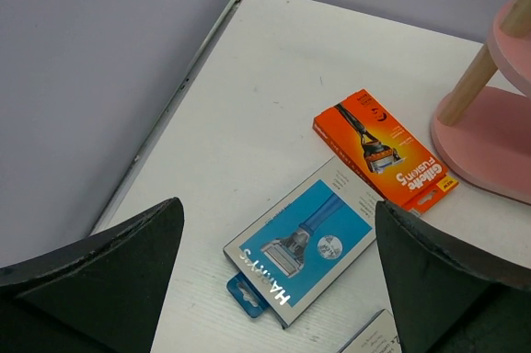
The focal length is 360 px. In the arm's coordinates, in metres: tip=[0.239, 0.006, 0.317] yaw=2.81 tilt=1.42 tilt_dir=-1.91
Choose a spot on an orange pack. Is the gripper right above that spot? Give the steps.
Orange pack: pixel (375, 145)
Where the gripper would land: (275, 310)
Gap right in the picture ≈ 0.130 m
Gap up in the picture ≈ 0.219 m
Picture right, in the arm's axes = (cos(yaw), sin(yaw)) = (cos(2.81), sin(2.81)) = (-0.946, 0.326)
Picture up, in the arm's axes = (-sin(yaw), cos(yaw)) = (-0.326, -0.946)
Move = gap right * picture right + gap up * picture up = 0.130 * (-0.946, 0.326) + 0.219 * (-0.326, -0.946) = (-0.194, -0.165) m
New position = tip + move = (0.239, 0.006) + (-0.194, -0.165) = (0.045, -0.159) m
Distance to move = sqrt((-0.194)^2 + (-0.165)^2) = 0.255 m
Lined up (within 0.02 m)? 0.255 >= 0.02, so no
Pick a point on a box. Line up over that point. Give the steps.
Box: pixel (299, 246)
Where the gripper would land: (275, 310)
Gap right in the picture ≈ 0.026 m
Gap up in the picture ≈ 0.070 m
Picture right, in the arm's axes = (cos(yaw), sin(yaw)) = (cos(2.81), sin(2.81)) = (-0.946, 0.326)
Picture up, in the arm's axes = (-sin(yaw), cos(yaw)) = (-0.326, -0.946)
Move = gap right * picture right + gap up * picture up = 0.026 * (-0.946, 0.326) + 0.070 * (-0.326, -0.946) = (-0.047, -0.058) m
New position = tip + move = (0.239, 0.006) + (-0.047, -0.058) = (0.192, -0.052) m
Distance to move = sqrt((-0.047)^2 + (-0.058)^2) = 0.075 m
Lined up already (within 0.02 m)? 0.075 >= 0.02, so no
